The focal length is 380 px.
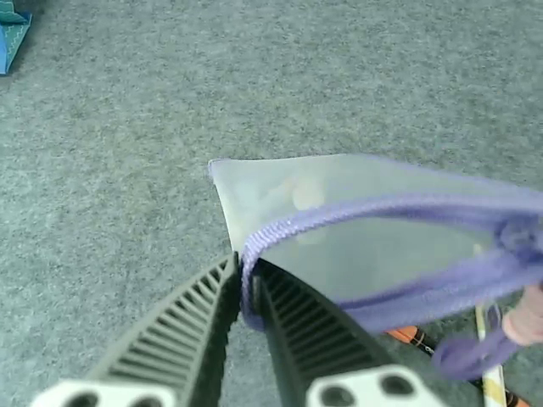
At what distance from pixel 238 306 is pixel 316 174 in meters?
0.187

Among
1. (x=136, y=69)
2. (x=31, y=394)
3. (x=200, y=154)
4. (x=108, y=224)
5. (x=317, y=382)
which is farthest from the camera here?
(x=136, y=69)

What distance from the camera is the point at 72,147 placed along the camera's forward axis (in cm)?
32.2

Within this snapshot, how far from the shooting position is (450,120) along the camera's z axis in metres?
0.339

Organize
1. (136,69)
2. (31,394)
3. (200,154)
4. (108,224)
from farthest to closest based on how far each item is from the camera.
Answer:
(136,69) > (200,154) > (108,224) > (31,394)

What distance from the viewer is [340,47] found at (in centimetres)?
37.0

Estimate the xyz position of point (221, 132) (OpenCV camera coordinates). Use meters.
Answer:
(-0.042, -0.061, 0.329)

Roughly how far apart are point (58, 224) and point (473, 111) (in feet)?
1.184

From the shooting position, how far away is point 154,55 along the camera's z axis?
362mm

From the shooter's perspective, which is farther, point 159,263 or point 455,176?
point 455,176

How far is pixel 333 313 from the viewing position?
101 mm

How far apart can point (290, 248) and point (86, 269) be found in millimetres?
149

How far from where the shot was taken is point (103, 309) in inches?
10.62

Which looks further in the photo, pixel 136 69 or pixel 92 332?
pixel 136 69

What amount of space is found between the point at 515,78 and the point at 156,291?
14.52 inches

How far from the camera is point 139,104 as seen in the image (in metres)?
0.340

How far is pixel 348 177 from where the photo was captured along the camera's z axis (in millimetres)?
298

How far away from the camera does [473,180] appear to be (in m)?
0.315

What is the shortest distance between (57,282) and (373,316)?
9.28 inches

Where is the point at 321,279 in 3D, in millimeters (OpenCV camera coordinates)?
(35, 51, 260)

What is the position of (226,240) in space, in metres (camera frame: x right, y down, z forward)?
(-0.033, 0.028, 0.291)

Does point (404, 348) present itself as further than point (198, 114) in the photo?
No

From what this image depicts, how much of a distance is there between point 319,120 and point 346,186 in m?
0.075
